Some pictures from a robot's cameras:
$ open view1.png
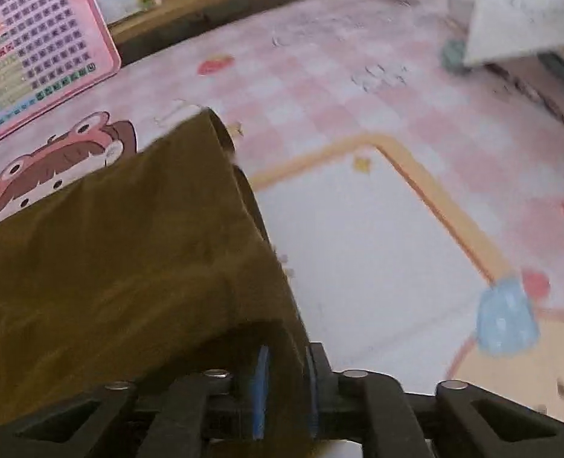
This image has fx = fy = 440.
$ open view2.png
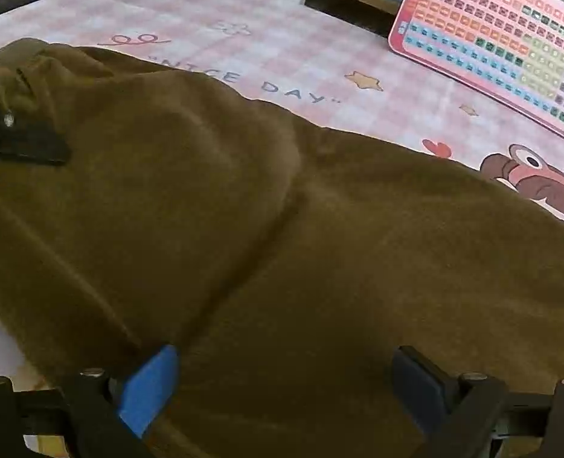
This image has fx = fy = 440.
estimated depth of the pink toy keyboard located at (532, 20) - 41.0 centimetres
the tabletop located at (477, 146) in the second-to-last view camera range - 25.6 centimetres
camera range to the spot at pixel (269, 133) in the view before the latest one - 31.7 centimetres
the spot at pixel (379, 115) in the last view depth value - 34.4 centimetres
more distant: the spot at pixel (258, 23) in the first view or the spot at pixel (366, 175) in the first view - The spot at pixel (258, 23) in the first view
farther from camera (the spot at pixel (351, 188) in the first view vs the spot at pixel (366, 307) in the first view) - The spot at pixel (351, 188) in the first view
